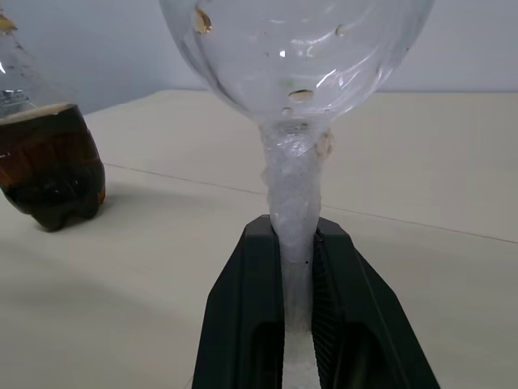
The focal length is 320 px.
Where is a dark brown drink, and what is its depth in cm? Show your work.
Position in the image: (51, 165)
Edge pixels: (30, 111), (66, 220)
Size in the image = sqrt((66 - 30)**2 + (220 - 111)**2) = 115 px
Actual size ~ 8.8 cm
Distance = focal length * actual size / size in the image = 320 * 8.8 / 115 = 24.5 cm
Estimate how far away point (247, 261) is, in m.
0.068
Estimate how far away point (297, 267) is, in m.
0.077
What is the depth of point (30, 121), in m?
0.218
